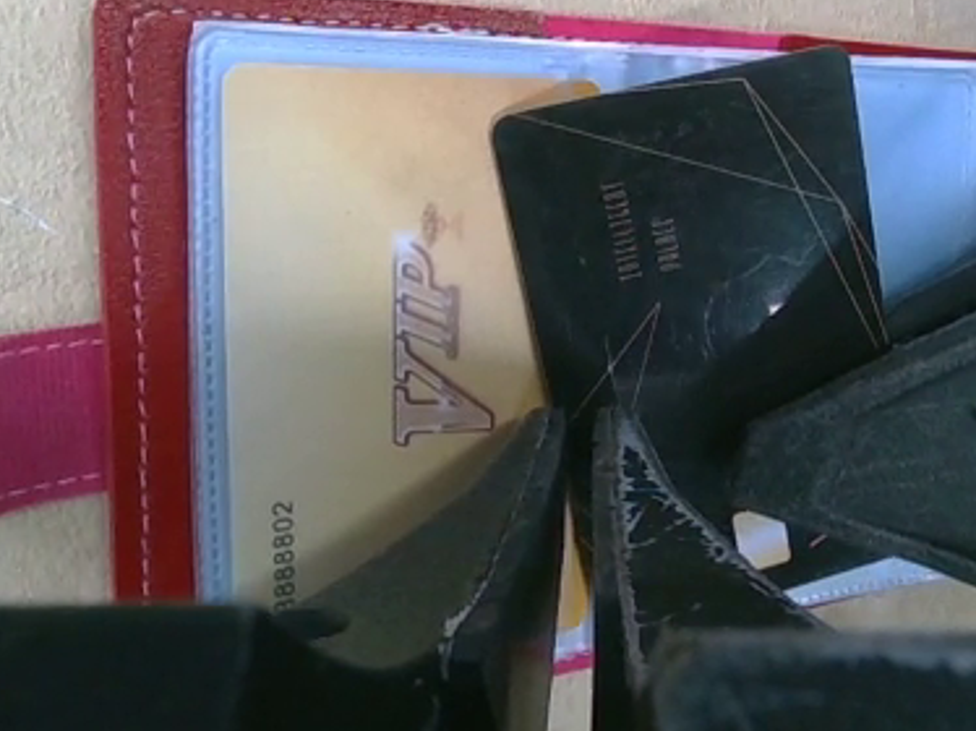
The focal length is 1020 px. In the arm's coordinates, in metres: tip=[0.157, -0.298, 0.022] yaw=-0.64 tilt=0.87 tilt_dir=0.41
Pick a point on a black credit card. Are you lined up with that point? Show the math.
Black credit card: pixel (687, 238)
Where the gripper would land if lowered vertically: (543, 412)
Gap right in the picture ≈ 0.017 m
Gap up in the picture ≈ 0.028 m
Picture right, in the arm's axes = (cos(yaw), sin(yaw)) = (cos(-0.64), sin(-0.64)) = (0.802, -0.597)
Picture up, in the arm's axes = (-sin(yaw), cos(yaw)) = (0.597, 0.802)
Move = gap right * picture right + gap up * picture up = 0.017 * (0.802, -0.597) + 0.028 * (0.597, 0.802) = (0.030, 0.012) m
New position = tip + move = (0.157, -0.298) + (0.030, 0.012) = (0.187, -0.286) m
Distance to move = sqrt(0.030^2 + 0.012^2) = 0.032 m
Lined up (within 0.02 m)? 0.032 >= 0.02, so no
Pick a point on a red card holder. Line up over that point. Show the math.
Red card holder: pixel (147, 147)
Where the gripper would land if lowered vertically: (543, 412)
Gap right in the picture ≈ -0.055 m
Gap up in the picture ≈ 0.041 m
Picture right, in the arm's axes = (cos(yaw), sin(yaw)) = (cos(-0.64), sin(-0.64)) = (0.802, -0.597)
Picture up, in the arm's axes = (-sin(yaw), cos(yaw)) = (0.597, 0.802)
Move = gap right * picture right + gap up * picture up = -0.055 * (0.802, -0.597) + 0.041 * (0.597, 0.802) = (-0.020, 0.066) m
New position = tip + move = (0.157, -0.298) + (-0.020, 0.066) = (0.137, -0.232) m
Distance to move = sqrt((-0.020)^2 + 0.066^2) = 0.069 m
Already lined up (within 0.02 m)? 0.069 >= 0.02, so no
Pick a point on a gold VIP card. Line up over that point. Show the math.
Gold VIP card: pixel (337, 280)
Where the gripper would land if lowered vertically: (543, 412)
Gap right in the picture ≈ -0.034 m
Gap up in the picture ≈ 0.024 m
Picture right, in the arm's axes = (cos(yaw), sin(yaw)) = (cos(-0.64), sin(-0.64)) = (0.802, -0.597)
Picture up, in the arm's axes = (-sin(yaw), cos(yaw)) = (0.597, 0.802)
Move = gap right * picture right + gap up * picture up = -0.034 * (0.802, -0.597) + 0.024 * (0.597, 0.802) = (-0.013, 0.040) m
New position = tip + move = (0.157, -0.298) + (-0.013, 0.040) = (0.144, -0.258) m
Distance to move = sqrt((-0.013)^2 + 0.040^2) = 0.042 m
Already lined up (within 0.02 m)? 0.042 >= 0.02, so no
